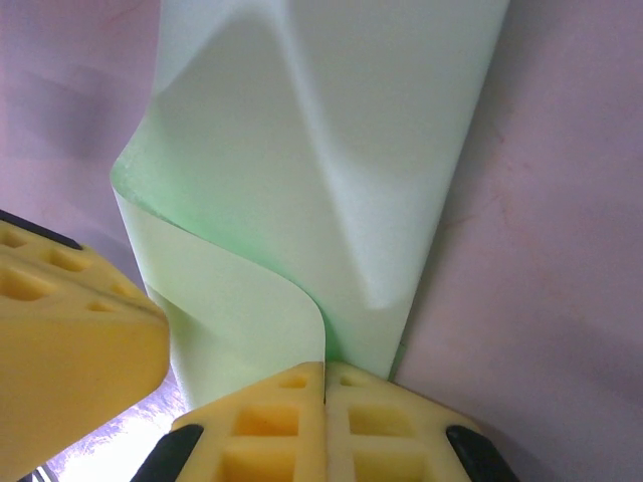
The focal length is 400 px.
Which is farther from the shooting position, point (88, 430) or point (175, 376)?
point (175, 376)

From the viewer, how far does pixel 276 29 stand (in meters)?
0.084

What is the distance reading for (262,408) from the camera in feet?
0.235

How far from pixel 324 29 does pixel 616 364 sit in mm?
78

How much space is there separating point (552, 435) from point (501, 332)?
0.019m

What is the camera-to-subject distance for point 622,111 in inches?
2.19

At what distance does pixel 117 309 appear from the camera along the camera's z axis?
79mm

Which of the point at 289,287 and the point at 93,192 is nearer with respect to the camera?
the point at 289,287

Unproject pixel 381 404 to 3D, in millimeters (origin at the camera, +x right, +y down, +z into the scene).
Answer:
(11, 30, 71)

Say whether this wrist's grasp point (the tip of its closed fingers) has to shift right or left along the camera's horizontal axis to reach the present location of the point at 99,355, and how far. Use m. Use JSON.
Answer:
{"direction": "left", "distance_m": 0.042}

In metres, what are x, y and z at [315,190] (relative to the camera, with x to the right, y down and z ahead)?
(-0.001, -0.011, 0.086)

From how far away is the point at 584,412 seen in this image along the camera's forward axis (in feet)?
0.211

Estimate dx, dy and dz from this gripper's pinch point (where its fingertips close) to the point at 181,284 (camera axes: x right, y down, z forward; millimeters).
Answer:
(-41, -21, 19)

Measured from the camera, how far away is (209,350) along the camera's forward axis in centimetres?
11.2

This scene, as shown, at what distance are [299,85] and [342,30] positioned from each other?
14mm

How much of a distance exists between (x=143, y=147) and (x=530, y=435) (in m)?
0.122

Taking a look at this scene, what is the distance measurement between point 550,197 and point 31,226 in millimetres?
115

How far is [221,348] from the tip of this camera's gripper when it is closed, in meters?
0.032

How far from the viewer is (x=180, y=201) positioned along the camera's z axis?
0.112m

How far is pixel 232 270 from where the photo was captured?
10.2 cm

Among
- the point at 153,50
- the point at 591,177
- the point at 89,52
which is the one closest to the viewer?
the point at 591,177

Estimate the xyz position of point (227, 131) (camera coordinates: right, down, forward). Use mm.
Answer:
(-23, -28, 99)

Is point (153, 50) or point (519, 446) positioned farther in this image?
point (153, 50)

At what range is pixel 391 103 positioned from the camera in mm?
72

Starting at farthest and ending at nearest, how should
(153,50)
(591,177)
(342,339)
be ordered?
(153,50) > (342,339) > (591,177)

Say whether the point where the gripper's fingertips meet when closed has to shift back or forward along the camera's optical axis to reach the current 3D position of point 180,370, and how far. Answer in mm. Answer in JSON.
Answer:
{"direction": "forward", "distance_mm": 29}
